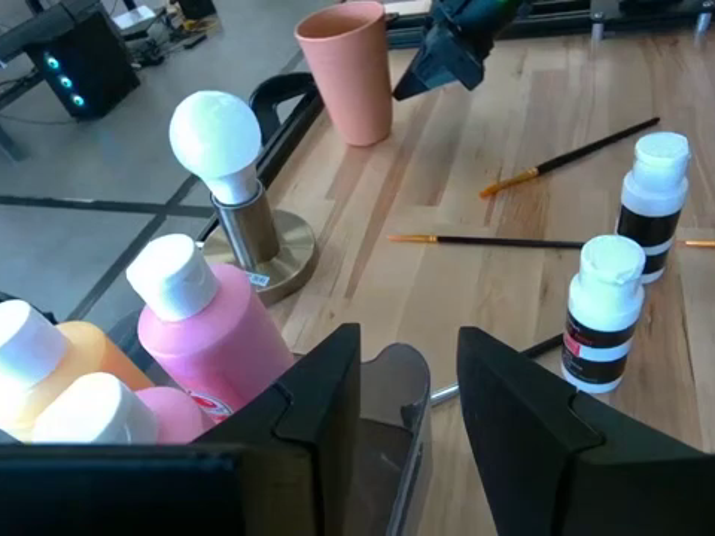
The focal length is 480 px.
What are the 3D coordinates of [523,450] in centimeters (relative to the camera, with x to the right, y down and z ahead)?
(2.5, 2.7, 7.0)

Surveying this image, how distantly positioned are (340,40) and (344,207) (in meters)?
0.15

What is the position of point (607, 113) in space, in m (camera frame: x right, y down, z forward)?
(0.240, -0.148, 0.457)

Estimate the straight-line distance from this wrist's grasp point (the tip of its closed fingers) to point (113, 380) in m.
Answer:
0.09

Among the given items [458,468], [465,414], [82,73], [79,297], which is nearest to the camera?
[465,414]

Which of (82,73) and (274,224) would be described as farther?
(82,73)

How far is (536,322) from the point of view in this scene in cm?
31.6

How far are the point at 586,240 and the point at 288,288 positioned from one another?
229 millimetres

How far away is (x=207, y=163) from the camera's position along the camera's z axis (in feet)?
1.02

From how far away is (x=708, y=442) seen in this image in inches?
9.50

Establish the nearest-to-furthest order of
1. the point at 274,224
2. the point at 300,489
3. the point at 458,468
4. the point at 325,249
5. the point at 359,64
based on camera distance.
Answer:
1. the point at 300,489
2. the point at 458,468
3. the point at 274,224
4. the point at 325,249
5. the point at 359,64

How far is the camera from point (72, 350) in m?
0.19

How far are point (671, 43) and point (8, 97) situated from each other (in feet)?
11.61

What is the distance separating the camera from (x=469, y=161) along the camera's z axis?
455mm

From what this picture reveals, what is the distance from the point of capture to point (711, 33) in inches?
20.15

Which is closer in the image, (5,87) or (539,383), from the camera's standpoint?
(539,383)

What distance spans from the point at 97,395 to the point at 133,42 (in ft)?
13.74

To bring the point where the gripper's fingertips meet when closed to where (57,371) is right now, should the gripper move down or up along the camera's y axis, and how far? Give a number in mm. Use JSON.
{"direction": "down", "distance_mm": 19}

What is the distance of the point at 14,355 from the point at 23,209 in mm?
2814

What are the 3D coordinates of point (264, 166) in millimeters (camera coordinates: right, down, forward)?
(-97, -107, 509)

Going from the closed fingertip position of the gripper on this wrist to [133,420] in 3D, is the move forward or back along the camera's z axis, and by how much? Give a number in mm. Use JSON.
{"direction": "forward", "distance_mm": 35}

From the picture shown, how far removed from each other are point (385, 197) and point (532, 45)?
31.5 cm

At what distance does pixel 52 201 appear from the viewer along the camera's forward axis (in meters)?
2.45

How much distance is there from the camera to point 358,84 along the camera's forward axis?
465 millimetres

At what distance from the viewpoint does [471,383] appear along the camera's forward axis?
92mm

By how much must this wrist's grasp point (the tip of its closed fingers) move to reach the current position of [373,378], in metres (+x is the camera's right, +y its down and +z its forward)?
(-0.005, 0.035, 0.131)

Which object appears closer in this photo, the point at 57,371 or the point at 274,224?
the point at 57,371
